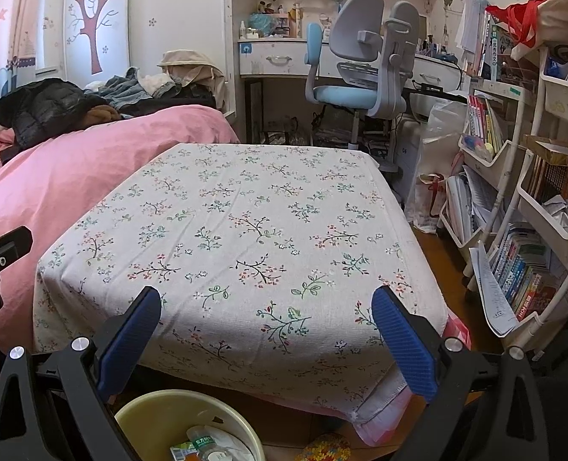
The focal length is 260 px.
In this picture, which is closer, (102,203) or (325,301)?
(325,301)

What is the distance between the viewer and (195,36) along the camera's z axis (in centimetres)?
103.5

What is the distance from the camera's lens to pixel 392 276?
26.0cm

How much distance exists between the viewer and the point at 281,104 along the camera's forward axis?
68.03 inches

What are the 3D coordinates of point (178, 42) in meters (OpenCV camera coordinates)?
(-0.551, -1.005, 1.055)

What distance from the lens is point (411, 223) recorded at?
1185mm

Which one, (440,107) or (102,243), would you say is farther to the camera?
(440,107)

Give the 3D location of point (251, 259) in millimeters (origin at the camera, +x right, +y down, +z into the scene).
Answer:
(-35, 32, 287)

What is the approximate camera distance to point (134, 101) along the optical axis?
2.960 feet

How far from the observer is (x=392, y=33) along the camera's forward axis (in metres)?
0.649

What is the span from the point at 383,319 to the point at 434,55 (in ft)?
5.932

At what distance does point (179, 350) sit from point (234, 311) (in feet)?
0.275

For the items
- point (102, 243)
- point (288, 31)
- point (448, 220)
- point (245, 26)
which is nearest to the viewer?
point (102, 243)

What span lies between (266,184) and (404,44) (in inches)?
30.49

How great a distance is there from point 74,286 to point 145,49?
1.481 m

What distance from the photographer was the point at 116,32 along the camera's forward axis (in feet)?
3.205

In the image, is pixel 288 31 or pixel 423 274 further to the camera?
pixel 288 31

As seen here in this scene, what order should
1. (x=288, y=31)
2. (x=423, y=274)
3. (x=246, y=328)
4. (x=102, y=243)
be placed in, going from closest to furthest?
1. (x=246, y=328)
2. (x=423, y=274)
3. (x=102, y=243)
4. (x=288, y=31)

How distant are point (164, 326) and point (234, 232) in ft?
0.488

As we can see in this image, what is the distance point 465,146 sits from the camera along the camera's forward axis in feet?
2.490

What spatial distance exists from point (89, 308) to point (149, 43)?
4.939 feet

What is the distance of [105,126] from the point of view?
673mm

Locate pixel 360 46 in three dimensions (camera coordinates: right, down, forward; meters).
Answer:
(0.298, -0.667, 0.764)
